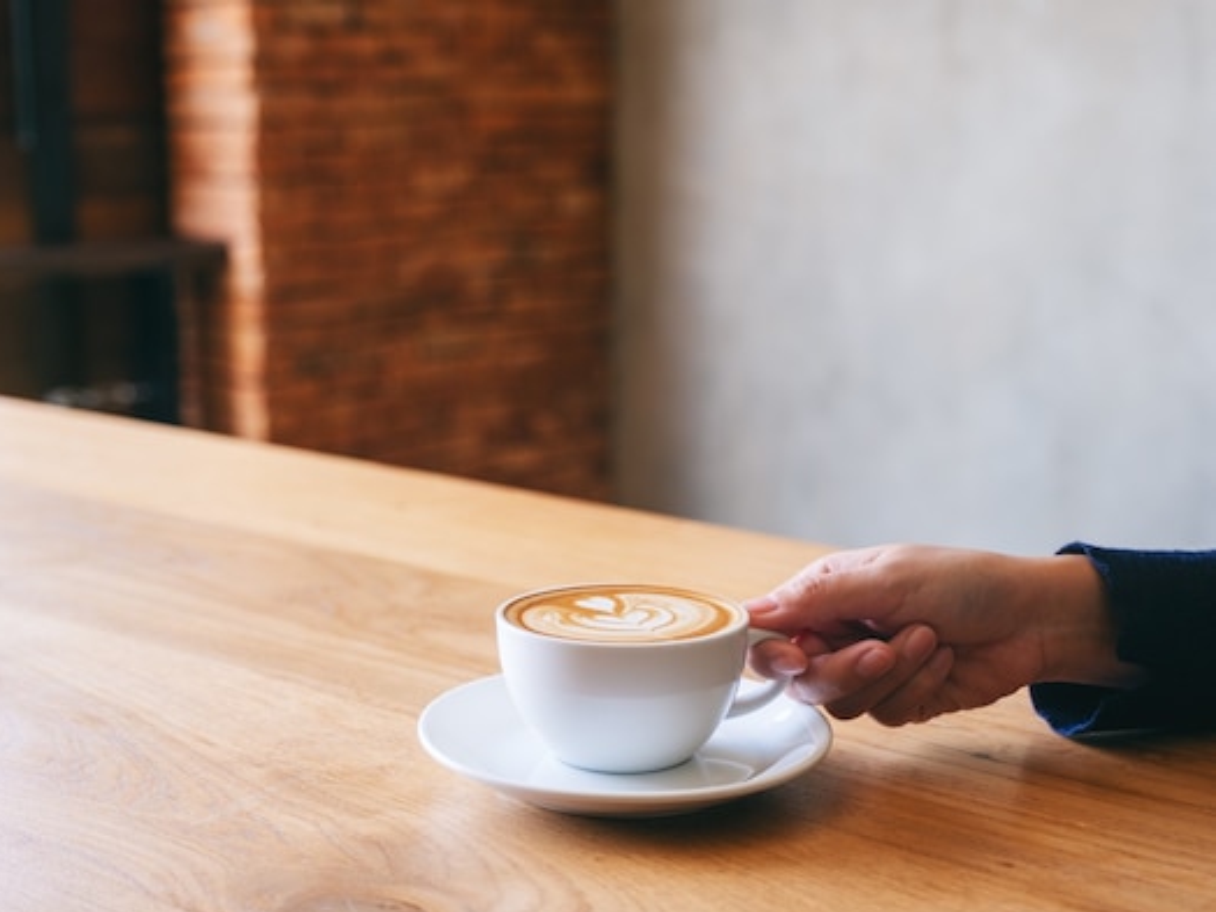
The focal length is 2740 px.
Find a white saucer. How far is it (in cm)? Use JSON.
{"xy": [565, 787], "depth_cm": 102.5}
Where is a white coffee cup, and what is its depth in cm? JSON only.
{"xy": [625, 671], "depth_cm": 101.8}
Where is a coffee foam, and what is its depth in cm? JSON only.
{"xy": [620, 613], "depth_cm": 106.1}
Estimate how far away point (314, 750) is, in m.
1.12
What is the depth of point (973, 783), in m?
1.07
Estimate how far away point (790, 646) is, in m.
1.08
